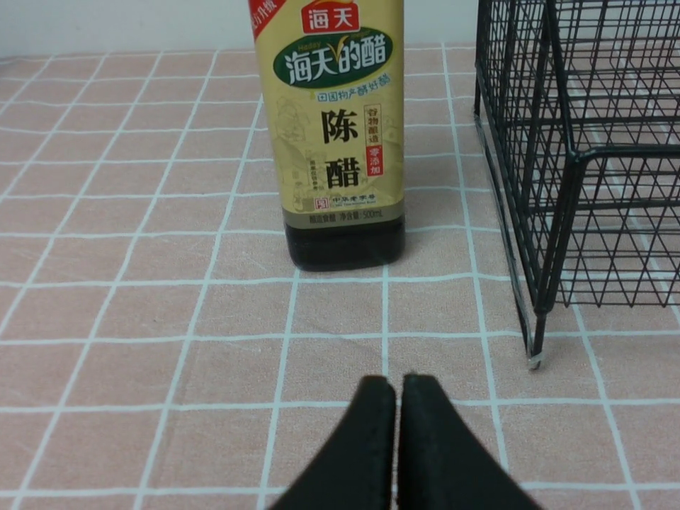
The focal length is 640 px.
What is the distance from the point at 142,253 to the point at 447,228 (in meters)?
0.178

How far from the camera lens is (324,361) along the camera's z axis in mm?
310

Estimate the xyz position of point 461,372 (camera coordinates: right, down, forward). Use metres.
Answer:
(0.057, 0.055, 0.298)

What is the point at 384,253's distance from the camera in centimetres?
35.3

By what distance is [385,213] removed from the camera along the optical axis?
0.334m

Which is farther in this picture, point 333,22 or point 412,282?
point 412,282

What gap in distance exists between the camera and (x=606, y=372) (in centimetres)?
29.2

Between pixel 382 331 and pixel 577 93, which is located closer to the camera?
pixel 382 331

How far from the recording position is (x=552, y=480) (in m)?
0.254

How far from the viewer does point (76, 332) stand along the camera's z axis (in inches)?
13.20

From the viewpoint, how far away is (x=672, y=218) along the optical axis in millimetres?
371

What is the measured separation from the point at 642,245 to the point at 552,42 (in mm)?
162

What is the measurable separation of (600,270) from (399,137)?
0.133 m

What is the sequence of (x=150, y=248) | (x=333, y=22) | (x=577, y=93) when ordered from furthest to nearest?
(x=577, y=93)
(x=150, y=248)
(x=333, y=22)

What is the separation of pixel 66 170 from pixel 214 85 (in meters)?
0.145

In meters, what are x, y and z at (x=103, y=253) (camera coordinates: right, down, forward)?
(-0.136, -0.001, 0.381)

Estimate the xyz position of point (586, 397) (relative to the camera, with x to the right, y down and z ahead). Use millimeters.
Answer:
(112, 65, 283)

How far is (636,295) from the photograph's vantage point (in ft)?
1.062

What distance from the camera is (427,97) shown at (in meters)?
0.502

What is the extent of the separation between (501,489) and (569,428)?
21.5 cm

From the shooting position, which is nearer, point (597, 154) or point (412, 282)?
point (597, 154)

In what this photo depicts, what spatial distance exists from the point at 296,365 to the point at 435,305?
0.260 ft

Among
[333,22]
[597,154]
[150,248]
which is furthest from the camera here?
[150,248]
